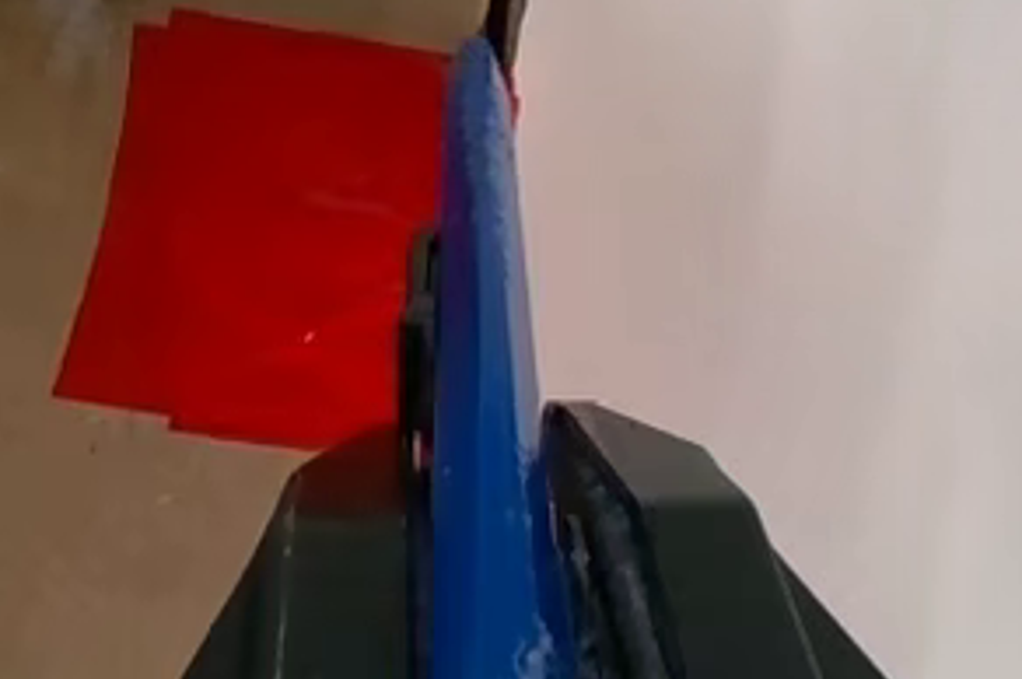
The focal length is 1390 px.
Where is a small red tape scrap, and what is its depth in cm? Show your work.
Position in the image: (274, 190)
Endpoints: (217, 435), (301, 34)
Span in the image = √((301 − 217)² + (435 − 34)²) = 410 px
Physical span ≈ 4.4 cm
Depth = focal length × physical span ÷ span in the image = 1390 × 4.4 ÷ 410 = 14.9 cm
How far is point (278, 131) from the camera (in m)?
0.145
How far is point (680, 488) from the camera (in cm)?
7.6
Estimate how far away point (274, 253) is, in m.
0.143
